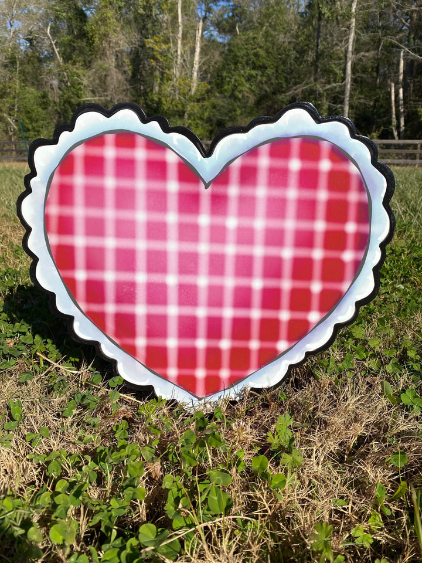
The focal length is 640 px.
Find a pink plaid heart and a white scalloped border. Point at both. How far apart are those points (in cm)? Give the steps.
Pink plaid heart: pixel (207, 250), depth ≈ 78.3 cm
White scalloped border: pixel (205, 172), depth ≈ 76.0 cm
Gap in the image plane ≈ 9.1 cm
Depth gap = 78.3 - 76.0 = 2.3 cm
Distance = √(gap in the image plane² + depth gap²) = √(9.1² + 2.3²) = 9.4 cm
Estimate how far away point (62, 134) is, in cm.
75.3
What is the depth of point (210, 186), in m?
0.763
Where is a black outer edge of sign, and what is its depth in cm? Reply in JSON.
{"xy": [207, 155], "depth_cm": 76.0}
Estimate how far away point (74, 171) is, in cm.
76.0
